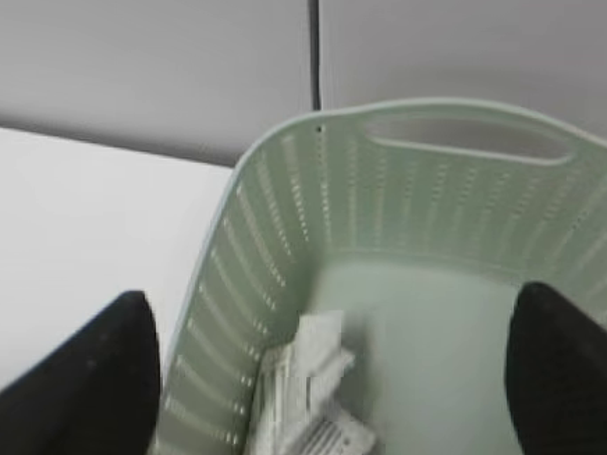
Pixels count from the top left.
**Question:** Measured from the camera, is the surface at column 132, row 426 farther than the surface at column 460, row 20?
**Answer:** nope

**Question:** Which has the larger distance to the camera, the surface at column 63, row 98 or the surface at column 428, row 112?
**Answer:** the surface at column 63, row 98

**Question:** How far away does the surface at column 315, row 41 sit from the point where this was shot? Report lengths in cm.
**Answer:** 30.0 cm

